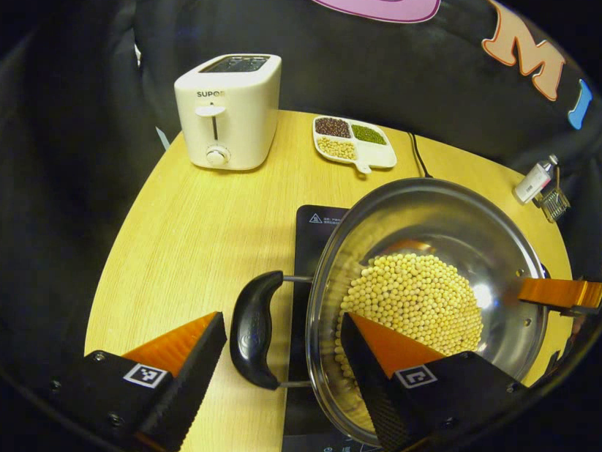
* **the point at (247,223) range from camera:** 28.9 cm.
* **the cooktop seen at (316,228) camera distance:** 24.0 cm.
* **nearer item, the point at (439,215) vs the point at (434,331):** The point at (434,331).
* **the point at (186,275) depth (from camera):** 23.6 cm.
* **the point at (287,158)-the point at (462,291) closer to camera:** The point at (462,291).
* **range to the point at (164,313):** 20.6 cm.
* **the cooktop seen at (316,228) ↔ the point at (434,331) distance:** 17.5 cm.
